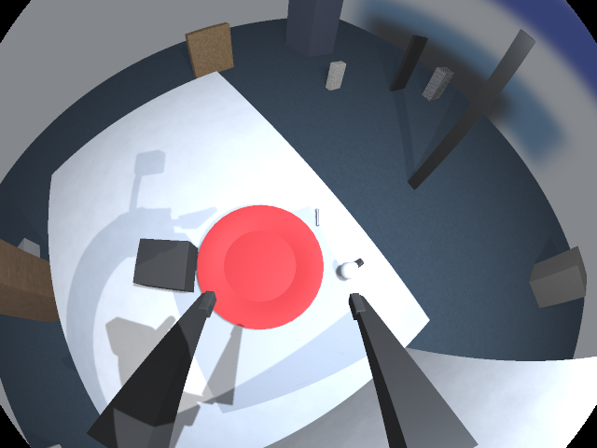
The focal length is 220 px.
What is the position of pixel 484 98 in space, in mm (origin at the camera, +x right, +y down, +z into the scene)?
(1027, -692, 736)

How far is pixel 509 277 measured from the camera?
139.3 cm

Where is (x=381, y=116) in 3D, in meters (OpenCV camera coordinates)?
(0.877, -1.132, 1.971)

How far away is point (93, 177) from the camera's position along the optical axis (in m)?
0.495

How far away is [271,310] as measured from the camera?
0.406 m

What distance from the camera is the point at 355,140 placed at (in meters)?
1.771

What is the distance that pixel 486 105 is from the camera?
2.469 ft

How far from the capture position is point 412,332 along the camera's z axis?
16.34 inches

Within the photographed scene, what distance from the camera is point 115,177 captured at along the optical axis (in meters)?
0.502

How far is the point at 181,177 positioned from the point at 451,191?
2.122 m

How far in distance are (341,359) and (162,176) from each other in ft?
2.095

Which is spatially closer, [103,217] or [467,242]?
[103,217]

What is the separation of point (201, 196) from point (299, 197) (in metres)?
0.245

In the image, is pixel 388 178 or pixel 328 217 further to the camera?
pixel 388 178

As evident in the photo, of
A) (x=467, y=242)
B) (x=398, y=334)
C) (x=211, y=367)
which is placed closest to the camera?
(x=211, y=367)

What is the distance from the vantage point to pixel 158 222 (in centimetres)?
46.4

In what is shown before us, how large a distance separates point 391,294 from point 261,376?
33.4 cm

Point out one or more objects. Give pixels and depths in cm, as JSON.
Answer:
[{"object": "bulb", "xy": [350, 269], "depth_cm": 42.5}, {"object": "box", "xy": [166, 264], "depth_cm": 37.4}, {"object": "plate", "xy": [260, 267], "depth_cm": 44.3}]
